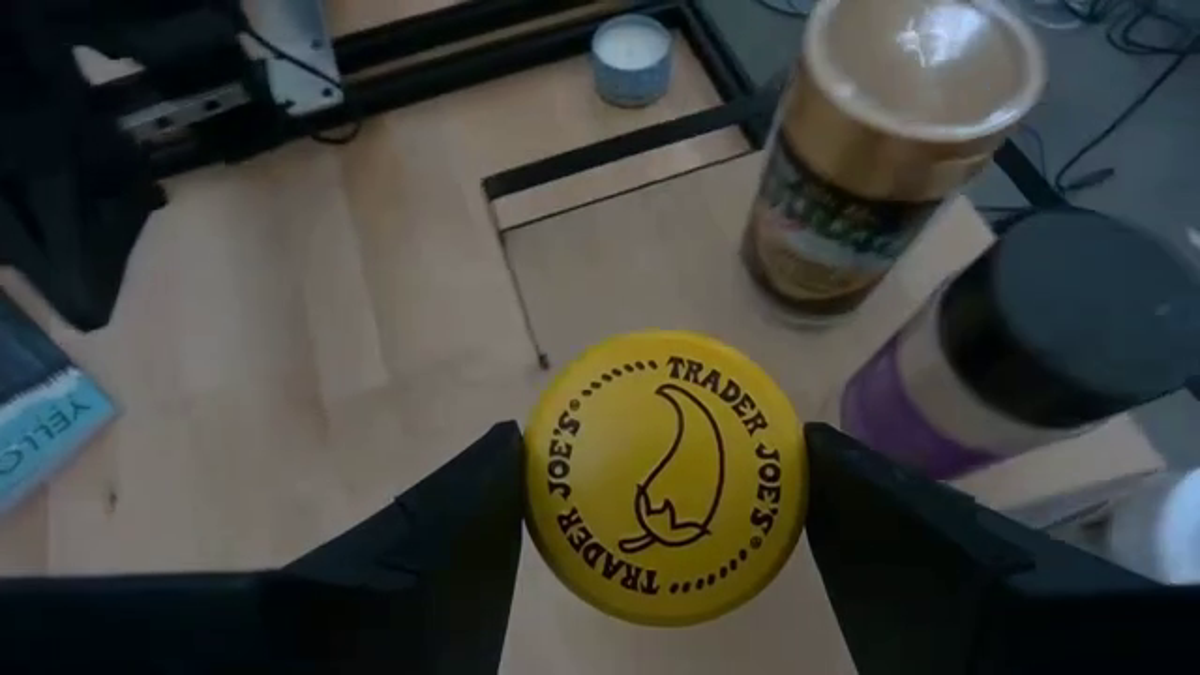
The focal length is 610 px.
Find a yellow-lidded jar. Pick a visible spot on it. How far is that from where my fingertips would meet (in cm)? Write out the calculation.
Where the fingertips would meet: pixel (664, 443), depth ≈ 10.9 cm
Yellow-lidded jar: pixel (662, 473), depth ≈ 8.9 cm
Ahead = object depth - fingertip depth = 8.9 - 10.9 = -2.0 cm
Right of the fingertips ≈ -0.2 cm
Down from the fingertips ≈ 0.1 cm
Straight-line distance = √(ahead² + right² + down²) = √((-2.0)² + (-0.2)² + 0.1²) = 2.0 cm
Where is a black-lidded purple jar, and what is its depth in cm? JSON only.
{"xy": [1050, 338], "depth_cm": 11.6}
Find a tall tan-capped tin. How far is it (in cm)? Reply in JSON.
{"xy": [884, 162], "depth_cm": 14.6}
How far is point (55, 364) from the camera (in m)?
0.400
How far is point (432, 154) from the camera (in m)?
0.464
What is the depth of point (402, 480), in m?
0.367
